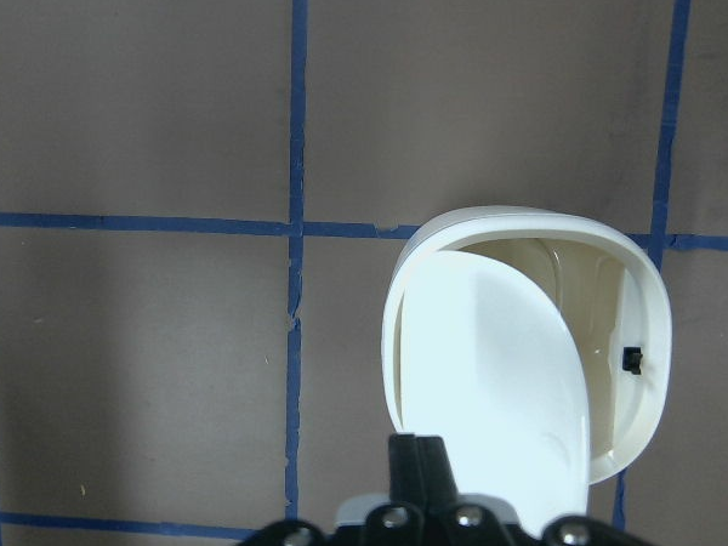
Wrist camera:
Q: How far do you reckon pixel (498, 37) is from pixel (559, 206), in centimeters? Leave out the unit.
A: 11.7
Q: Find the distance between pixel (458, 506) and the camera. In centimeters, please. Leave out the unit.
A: 11.6
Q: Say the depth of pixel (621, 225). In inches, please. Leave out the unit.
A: 14.5
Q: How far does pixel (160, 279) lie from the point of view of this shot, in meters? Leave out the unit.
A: 0.401
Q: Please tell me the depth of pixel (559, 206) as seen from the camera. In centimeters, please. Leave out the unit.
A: 37.0
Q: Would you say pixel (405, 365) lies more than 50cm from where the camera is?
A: No.
